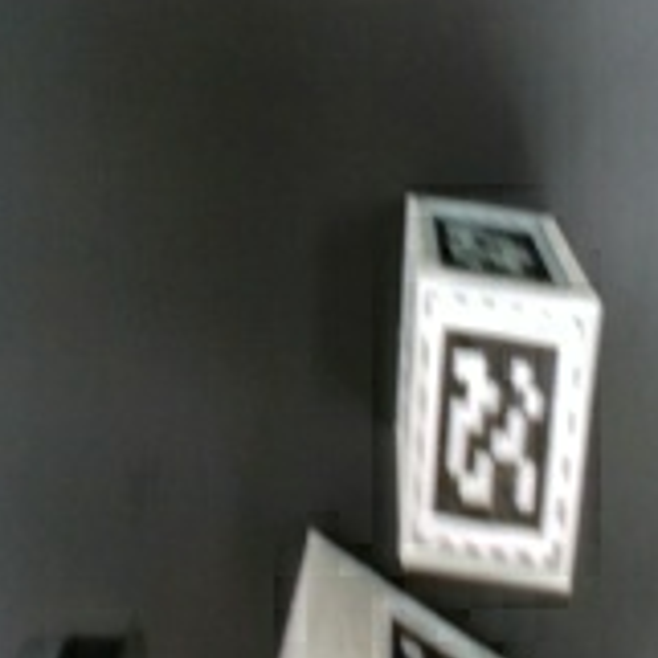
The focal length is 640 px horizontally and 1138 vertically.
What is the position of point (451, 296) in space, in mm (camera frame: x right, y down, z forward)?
(20, -3, 103)

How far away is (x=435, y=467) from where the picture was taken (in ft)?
0.358

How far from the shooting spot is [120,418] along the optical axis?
0.146 meters

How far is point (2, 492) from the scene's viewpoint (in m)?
0.152

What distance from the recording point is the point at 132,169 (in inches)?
5.34

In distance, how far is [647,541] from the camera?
142mm

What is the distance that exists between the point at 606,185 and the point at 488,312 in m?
0.042

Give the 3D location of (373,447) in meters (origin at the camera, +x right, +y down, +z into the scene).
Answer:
(0.010, 0.015, 0.143)

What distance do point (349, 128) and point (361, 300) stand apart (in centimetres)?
2.1

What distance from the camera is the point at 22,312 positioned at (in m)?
0.143

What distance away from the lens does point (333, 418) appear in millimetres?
143

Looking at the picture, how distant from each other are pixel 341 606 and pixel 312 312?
0.117ft

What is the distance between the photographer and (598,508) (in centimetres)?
14.2

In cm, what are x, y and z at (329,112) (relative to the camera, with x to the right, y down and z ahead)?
(0.0, -2.4, 13.0)

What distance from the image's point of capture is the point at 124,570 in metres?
0.154

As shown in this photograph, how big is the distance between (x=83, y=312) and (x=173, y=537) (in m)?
0.034

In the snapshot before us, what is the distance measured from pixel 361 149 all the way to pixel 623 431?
6.7 centimetres

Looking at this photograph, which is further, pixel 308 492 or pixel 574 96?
pixel 308 492

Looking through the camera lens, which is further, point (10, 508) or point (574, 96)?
point (10, 508)

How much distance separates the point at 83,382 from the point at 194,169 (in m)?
0.037

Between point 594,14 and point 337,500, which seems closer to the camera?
point 594,14
